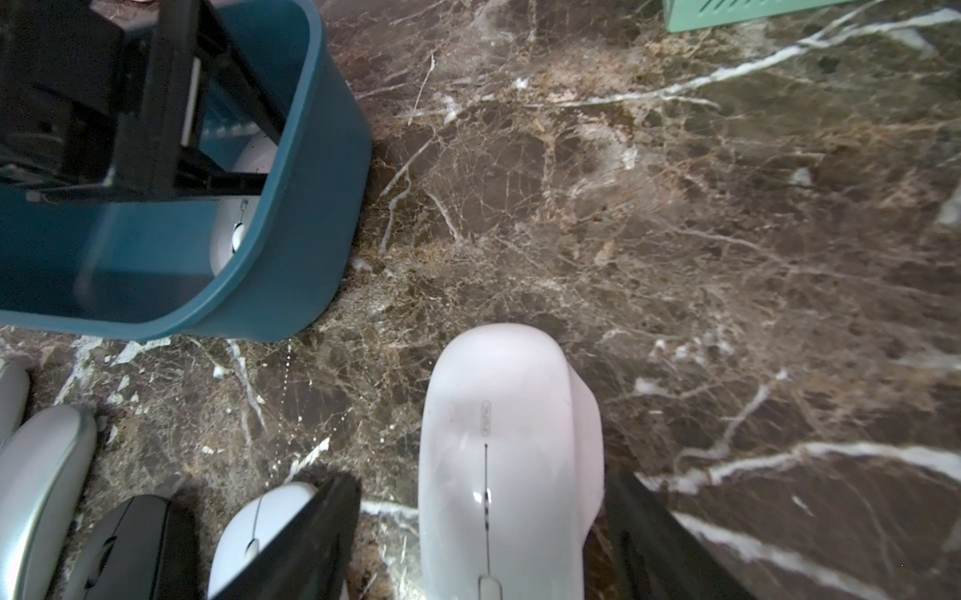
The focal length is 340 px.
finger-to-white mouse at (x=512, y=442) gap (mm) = 21
